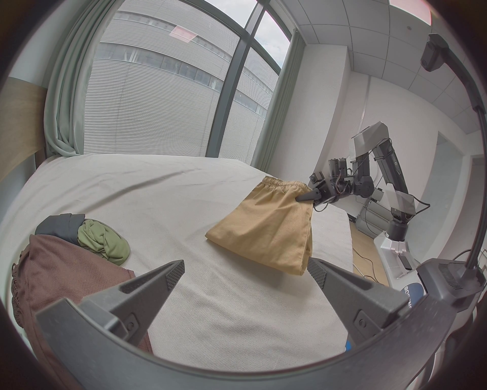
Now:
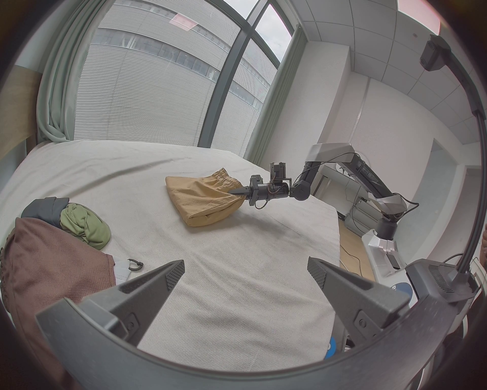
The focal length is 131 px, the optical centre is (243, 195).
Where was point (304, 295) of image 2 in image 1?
[321, 300]
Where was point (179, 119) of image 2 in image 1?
[186, 130]
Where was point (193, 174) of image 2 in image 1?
[205, 185]
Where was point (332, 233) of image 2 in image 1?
[344, 237]
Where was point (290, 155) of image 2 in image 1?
[297, 159]
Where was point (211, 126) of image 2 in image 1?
[218, 135]
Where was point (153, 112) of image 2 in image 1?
[161, 125]
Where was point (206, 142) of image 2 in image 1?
[214, 151]
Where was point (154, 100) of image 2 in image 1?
[161, 112]
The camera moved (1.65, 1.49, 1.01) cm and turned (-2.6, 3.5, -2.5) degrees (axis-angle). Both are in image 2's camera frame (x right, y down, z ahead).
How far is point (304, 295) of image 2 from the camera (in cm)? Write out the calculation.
Match in image 1: (321, 300)
Lens distortion: too large to triangulate
Depth: about 24.3 cm
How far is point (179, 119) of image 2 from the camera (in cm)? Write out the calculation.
Match in image 1: (186, 130)
Lens distortion: too large to triangulate
Depth: about 113.2 cm
